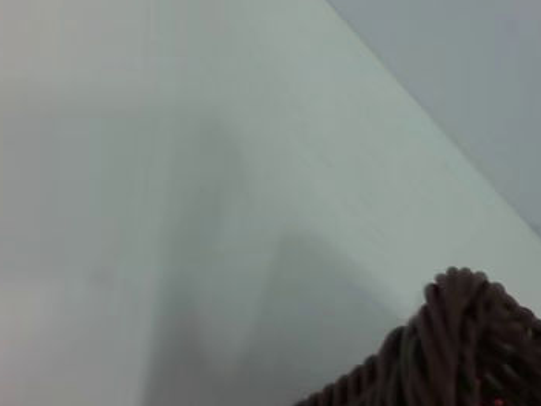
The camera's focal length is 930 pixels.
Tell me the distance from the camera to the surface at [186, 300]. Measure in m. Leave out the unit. 0.324
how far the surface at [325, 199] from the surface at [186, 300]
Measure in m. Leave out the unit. 0.125
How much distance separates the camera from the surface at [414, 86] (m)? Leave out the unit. 0.560
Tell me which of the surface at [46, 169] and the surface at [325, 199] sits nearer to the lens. surface at [46, 169]
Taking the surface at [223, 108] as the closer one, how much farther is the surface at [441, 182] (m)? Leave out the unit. 0.173
